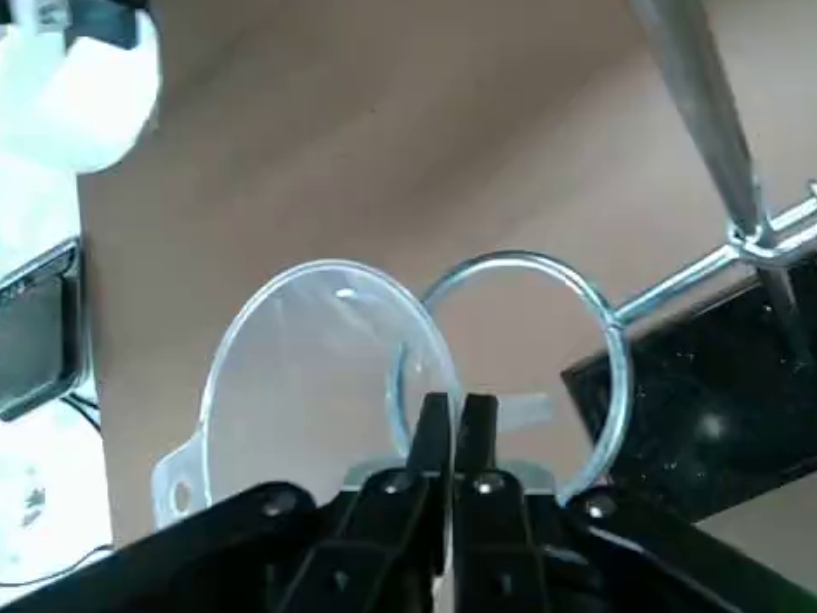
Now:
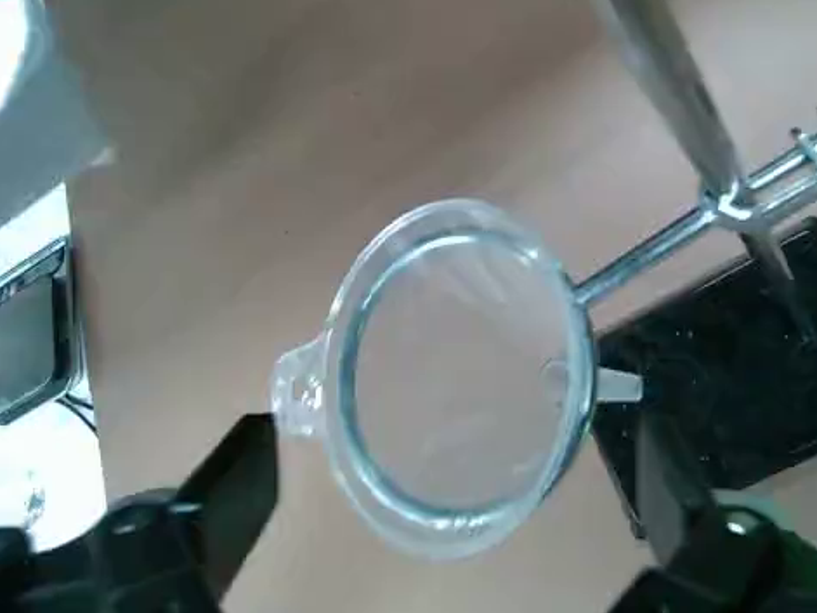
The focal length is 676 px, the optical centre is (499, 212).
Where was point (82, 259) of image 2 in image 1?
[93, 261]
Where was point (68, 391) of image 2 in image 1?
[73, 390]
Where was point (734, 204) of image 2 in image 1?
[759, 244]
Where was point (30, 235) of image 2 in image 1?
[42, 235]
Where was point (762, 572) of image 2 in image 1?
on the gripper
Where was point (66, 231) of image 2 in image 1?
[77, 233]
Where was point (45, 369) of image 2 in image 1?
[52, 368]
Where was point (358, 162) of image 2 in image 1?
[372, 177]
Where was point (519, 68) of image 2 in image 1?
[533, 94]
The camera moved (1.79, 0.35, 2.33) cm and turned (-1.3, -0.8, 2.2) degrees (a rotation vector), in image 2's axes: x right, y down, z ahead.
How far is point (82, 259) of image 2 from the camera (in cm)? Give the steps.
In image 1: (93, 261)
Lens distortion: small
Corrected for the turn = (93, 261) rotated by (1.3, 0.8, -2.2) degrees = (108, 260)
Shift in x = 108 - 82 = 26 px
Pixels from centre = 108 - 499 = -391 px
Depth = (focal length × move right - pixels from centre × move ahead) / shift = (676 × 1.79 - (-391) × 2.33) / 26 = (1210.04 - (-911.03)) / 26 = 2121.07 / 26 = 81.6 cm
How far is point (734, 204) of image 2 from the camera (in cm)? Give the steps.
In image 1: (759, 244)
Lens distortion: small
Corrected for the turn = (759, 244) rotated by (1.3, 0.8, -2.2) degrees = (770, 219)
Shift in x = 770 - 734 = 36 px
Pixels from centre = 770 - 499 = 271 px
Depth = (focal length × move right - pixels from centre × move ahead) / shift = (676 × 1.79 - 271 × 2.33) / 36 = (1210.04 - 631.43) / 36 = 578.61 / 36 = 16.1 cm
